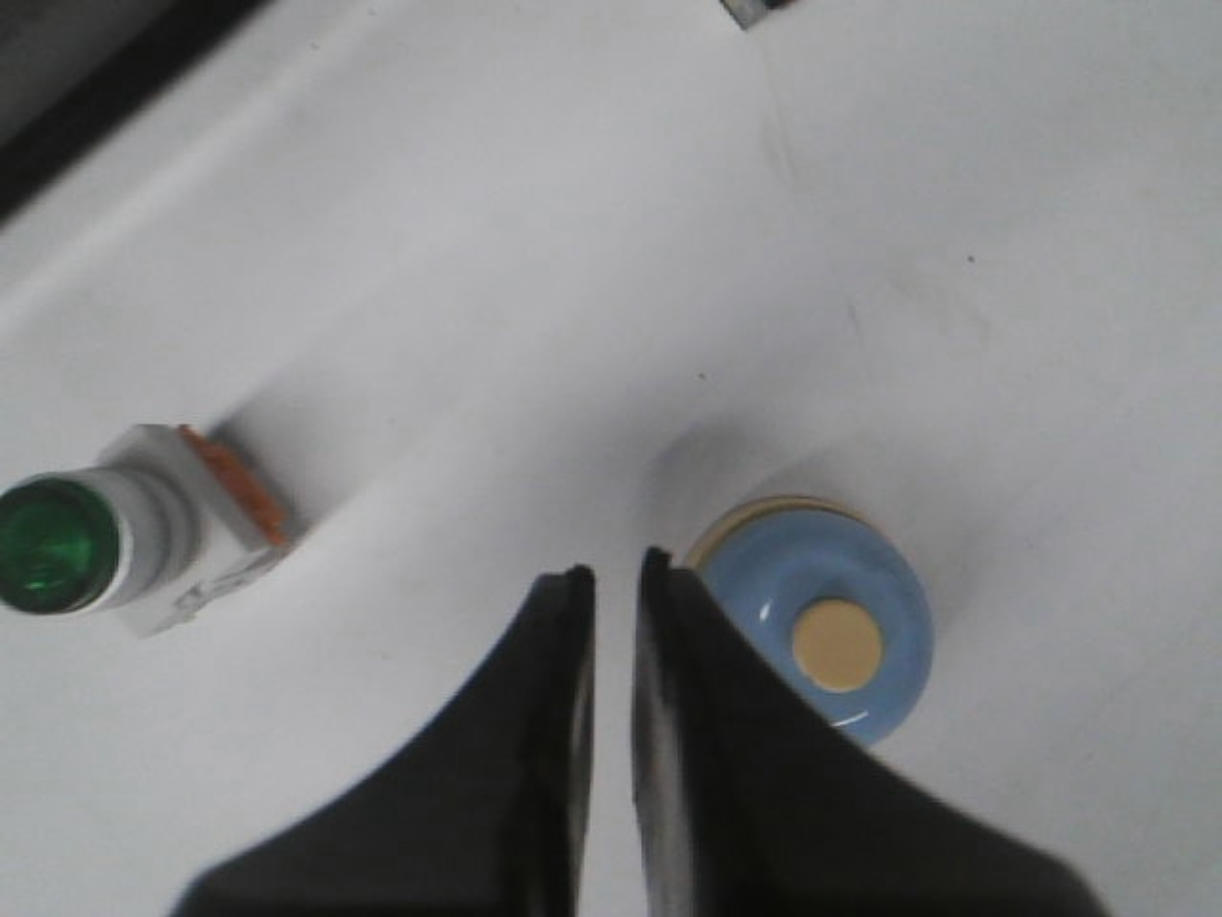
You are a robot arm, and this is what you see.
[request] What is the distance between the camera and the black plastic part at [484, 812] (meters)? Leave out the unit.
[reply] 0.065
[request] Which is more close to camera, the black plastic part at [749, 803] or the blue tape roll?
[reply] black plastic part
